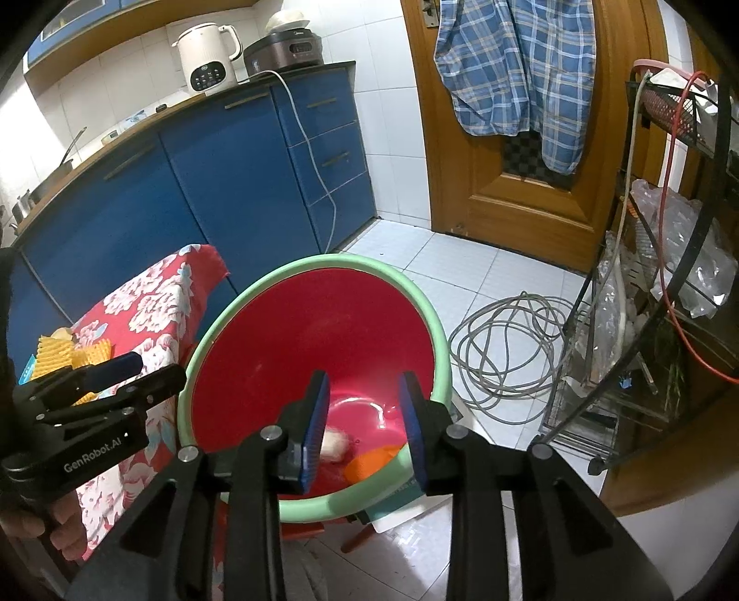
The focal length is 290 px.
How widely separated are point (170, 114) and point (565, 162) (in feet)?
3.61

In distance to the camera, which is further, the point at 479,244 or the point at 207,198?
the point at 479,244

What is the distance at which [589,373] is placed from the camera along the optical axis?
1.128 ft

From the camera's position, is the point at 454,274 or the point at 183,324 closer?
the point at 183,324

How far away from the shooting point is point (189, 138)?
54.6 centimetres

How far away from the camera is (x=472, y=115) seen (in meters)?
0.72

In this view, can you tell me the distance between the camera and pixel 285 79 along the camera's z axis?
0.67m

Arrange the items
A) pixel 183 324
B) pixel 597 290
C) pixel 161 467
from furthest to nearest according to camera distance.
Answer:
pixel 597 290 > pixel 183 324 > pixel 161 467

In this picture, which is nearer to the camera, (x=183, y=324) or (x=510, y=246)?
(x=183, y=324)

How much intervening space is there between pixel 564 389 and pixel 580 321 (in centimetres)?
24.6

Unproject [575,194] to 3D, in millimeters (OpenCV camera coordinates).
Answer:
(699, -373, 709)

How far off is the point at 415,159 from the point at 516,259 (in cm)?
57.4

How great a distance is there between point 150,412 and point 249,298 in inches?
6.45

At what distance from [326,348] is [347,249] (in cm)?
92.0

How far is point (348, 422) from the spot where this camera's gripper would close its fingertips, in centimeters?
32.1

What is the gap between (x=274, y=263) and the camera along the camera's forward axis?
37.93 inches

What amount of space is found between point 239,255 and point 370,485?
84.7 centimetres

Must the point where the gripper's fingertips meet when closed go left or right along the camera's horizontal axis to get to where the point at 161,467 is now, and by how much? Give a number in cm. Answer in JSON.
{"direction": "left", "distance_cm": 15.6}

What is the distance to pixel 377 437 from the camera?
391mm

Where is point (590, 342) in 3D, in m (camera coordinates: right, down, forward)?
(0.401, 0.065, 0.391)

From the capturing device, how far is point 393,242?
122.4 centimetres

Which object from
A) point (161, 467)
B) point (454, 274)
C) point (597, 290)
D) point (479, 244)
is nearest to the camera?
point (161, 467)

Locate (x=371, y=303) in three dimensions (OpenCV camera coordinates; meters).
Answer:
(0.004, -0.003, 0.300)

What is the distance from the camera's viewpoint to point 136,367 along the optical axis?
0.534 feet

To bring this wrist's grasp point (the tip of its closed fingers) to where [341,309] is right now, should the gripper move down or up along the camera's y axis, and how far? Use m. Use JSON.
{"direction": "up", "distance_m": 0.033}

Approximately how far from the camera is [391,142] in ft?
3.39

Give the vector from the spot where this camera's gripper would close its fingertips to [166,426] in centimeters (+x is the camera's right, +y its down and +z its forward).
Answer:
(-16.6, 6.2, 4.5)
